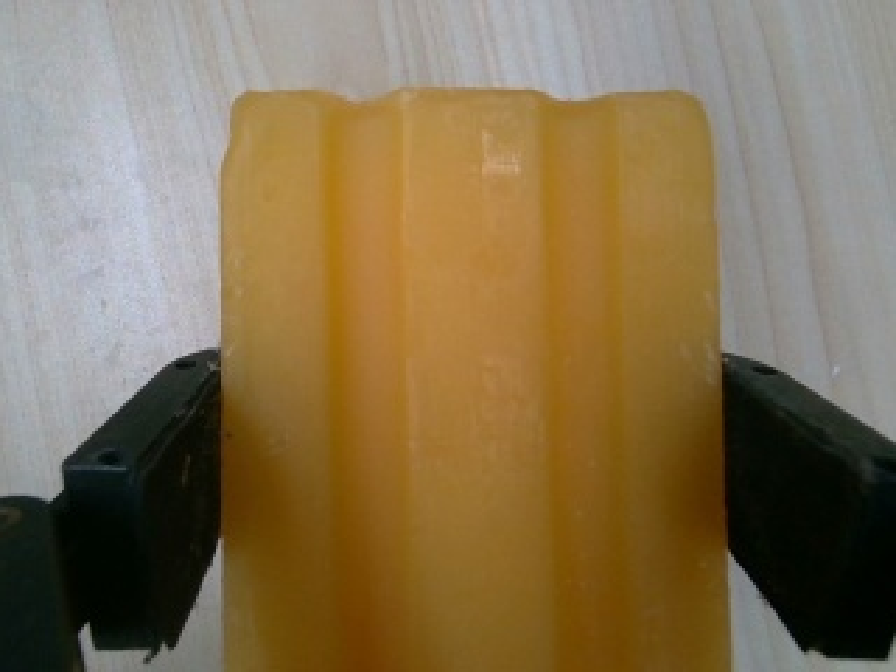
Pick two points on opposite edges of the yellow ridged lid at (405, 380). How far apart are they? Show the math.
True size ≈ 6.5 cm
Opposite edges: (225, 380), (721, 380)
Size in pixels = 721 − 225 = 496 px
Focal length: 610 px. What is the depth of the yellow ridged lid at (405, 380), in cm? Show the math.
Distance from the camera = focal length × true size / size in pixels = 610 × 6.5 / 496 = 8.0 cm
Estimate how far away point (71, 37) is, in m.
0.172
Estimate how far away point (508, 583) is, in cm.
7.6
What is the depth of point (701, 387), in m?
0.079
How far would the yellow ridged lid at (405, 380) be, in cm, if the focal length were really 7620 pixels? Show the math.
Distance from the camera = focal length × true size / size in pixels = 7620 × 6.5 / 496 = 99.9 cm
